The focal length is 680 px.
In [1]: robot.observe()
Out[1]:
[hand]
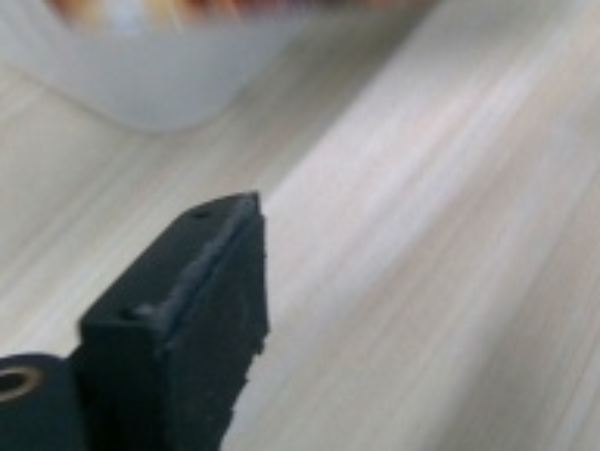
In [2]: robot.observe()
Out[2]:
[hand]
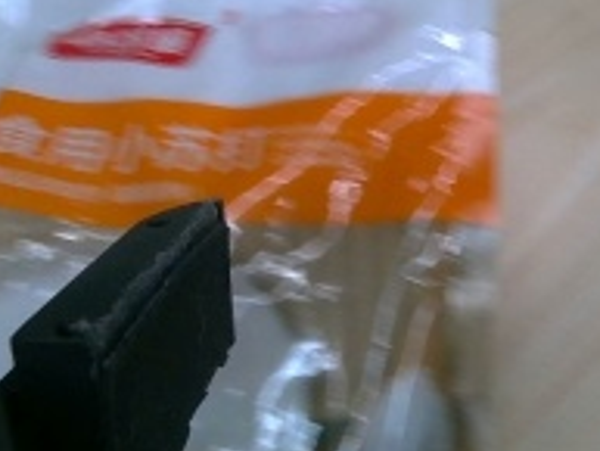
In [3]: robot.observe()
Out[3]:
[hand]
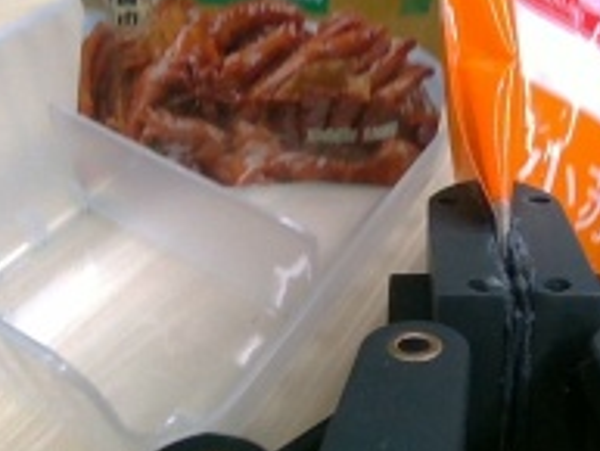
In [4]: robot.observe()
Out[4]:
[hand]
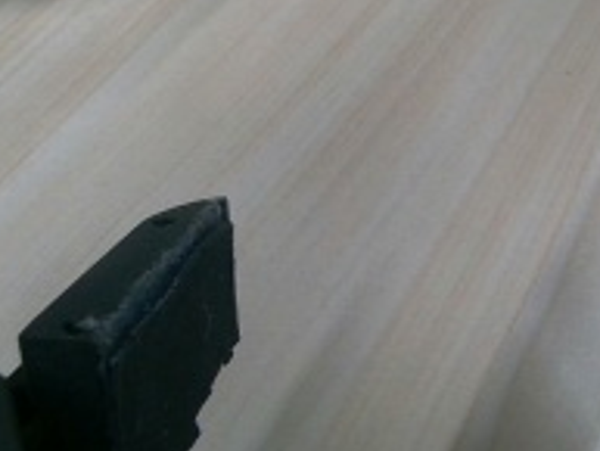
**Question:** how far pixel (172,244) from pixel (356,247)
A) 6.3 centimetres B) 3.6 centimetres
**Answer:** A

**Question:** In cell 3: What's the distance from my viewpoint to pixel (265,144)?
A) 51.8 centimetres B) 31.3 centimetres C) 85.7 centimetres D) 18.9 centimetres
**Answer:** B

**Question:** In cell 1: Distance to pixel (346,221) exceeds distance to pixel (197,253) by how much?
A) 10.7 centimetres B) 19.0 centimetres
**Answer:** A

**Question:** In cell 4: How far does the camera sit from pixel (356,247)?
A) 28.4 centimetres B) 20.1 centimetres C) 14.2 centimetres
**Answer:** C

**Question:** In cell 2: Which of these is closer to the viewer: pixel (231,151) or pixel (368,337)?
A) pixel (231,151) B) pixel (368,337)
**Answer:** B

